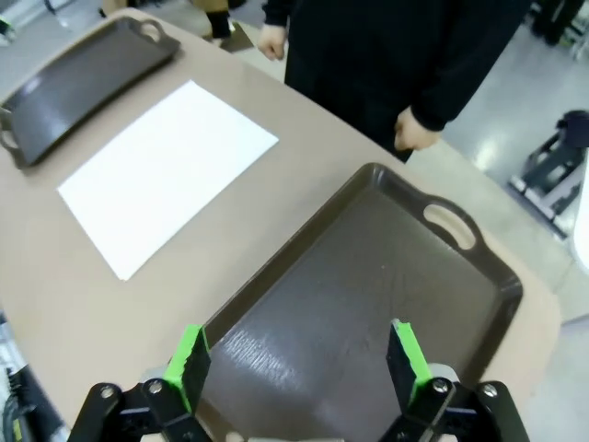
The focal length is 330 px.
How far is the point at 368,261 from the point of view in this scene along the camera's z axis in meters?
0.402

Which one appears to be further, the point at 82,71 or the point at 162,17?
the point at 162,17

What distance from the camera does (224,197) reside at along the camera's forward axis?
1.417ft

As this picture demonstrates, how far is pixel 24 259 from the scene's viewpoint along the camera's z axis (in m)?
0.385

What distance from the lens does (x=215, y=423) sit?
0.311 metres

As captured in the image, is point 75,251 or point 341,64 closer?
point 75,251

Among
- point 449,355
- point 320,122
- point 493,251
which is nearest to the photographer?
point 449,355

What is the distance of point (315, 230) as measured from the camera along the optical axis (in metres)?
0.404

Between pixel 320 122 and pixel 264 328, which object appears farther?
pixel 320 122

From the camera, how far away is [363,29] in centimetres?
48.2

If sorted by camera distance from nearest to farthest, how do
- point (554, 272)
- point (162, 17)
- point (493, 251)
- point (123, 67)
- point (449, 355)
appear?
point (449, 355), point (493, 251), point (123, 67), point (554, 272), point (162, 17)

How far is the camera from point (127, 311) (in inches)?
14.34

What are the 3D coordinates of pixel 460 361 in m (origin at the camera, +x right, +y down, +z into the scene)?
(0.203, 0.159, 0.353)

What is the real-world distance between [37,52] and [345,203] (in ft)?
11.808

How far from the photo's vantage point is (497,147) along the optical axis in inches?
69.32

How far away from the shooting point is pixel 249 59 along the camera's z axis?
1.876 meters

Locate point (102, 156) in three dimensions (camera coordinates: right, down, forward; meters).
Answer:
(-0.308, -0.121, 0.460)

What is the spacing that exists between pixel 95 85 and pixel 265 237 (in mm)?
479

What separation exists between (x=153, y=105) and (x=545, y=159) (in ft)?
6.329

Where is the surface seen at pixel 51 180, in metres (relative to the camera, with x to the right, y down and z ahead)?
(-0.404, -0.086, 0.442)

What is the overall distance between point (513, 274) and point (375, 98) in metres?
0.414

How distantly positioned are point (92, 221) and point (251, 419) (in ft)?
1.112

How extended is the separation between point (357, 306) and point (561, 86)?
3383 millimetres
